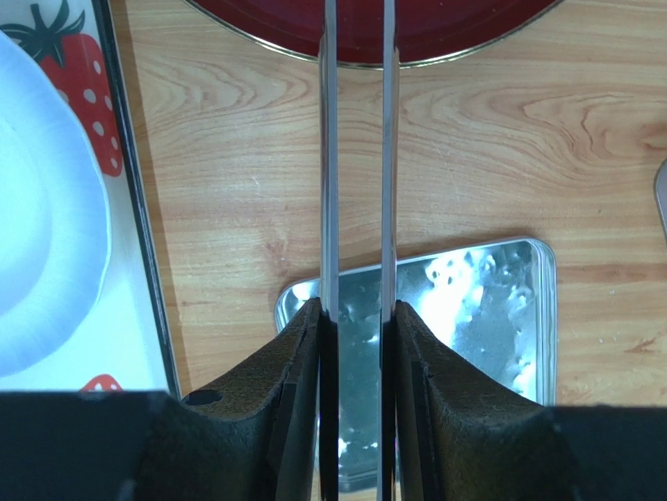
At what distance from the camera does the spot at (294, 379) appear, in millimetres? Roughly is fine. roughly 84 millimeters
Where along the depth axis is the spot at (511, 137), counting from the camera, in millimetres? Roughly is fine. roughly 266 millimeters
What's the camera's distance to the spot at (356, 400), in millimetres? Roughly is fine. roughly 319 millimeters
how far away is the spot at (548, 259) from the camera in this shot
(in millimetres) Roughly is fine. roughly 290 millimeters
170 millimeters — is the spot at (288, 93) closer than that to the camera? nope
Is the spot at (239, 84) set back farther from the camera than the spot at (358, 333)? nope
The spot at (239, 84) from the spot at (548, 259), distance, in millimetres? Roughly is fine. roughly 220 millimeters
How far apart, point to point, are the spot at (294, 379) and the spot at (356, 400), in millimetres? Roughly is fine. roughly 250 millimeters
